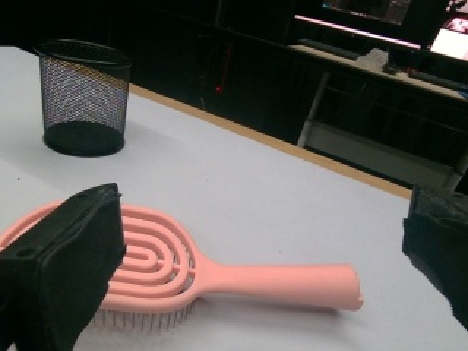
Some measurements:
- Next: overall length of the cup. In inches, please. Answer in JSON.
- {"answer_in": 4.9}
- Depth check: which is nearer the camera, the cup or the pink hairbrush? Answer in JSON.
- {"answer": "pink hairbrush"}
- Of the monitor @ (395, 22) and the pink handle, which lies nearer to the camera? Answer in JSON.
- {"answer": "pink handle"}
